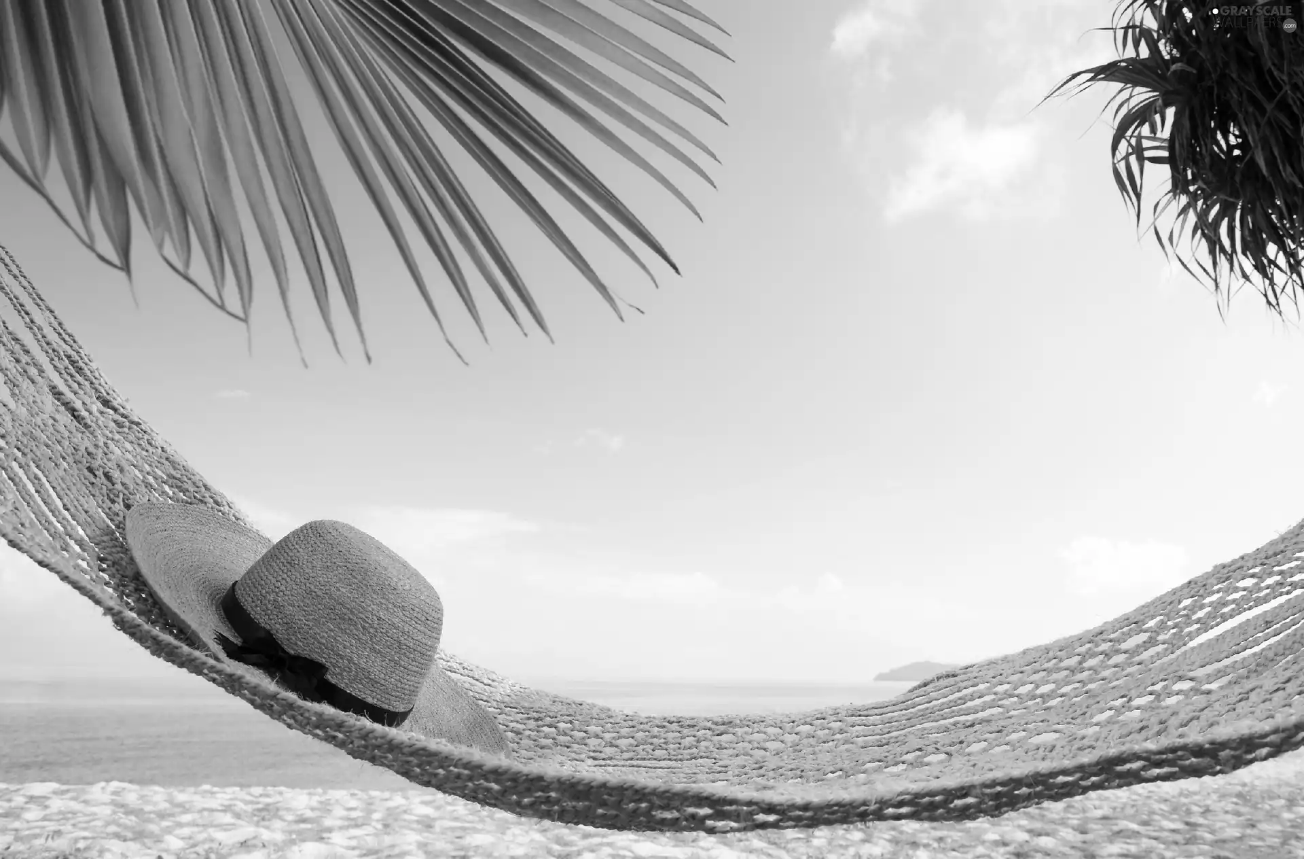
Estimate the physical length of the straw hat located at (312,616) from the picture. Measure in inches. No need to be exact. Return JSON. -> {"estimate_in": 15}
Can you estimate how long the hat brim located at (218,561) is, in inches? No need to be exact. Return JSON. -> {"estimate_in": 16}
